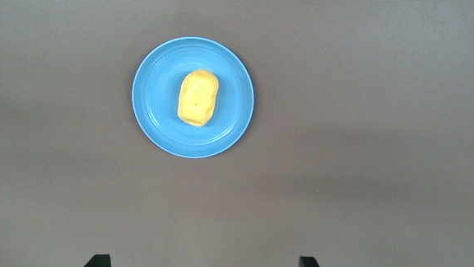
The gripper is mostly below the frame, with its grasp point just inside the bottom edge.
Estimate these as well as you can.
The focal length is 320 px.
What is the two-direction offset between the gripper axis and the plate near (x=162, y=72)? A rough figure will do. left by 10 centimeters, up by 14 centimeters
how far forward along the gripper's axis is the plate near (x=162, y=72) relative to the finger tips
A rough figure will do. 38 centimeters
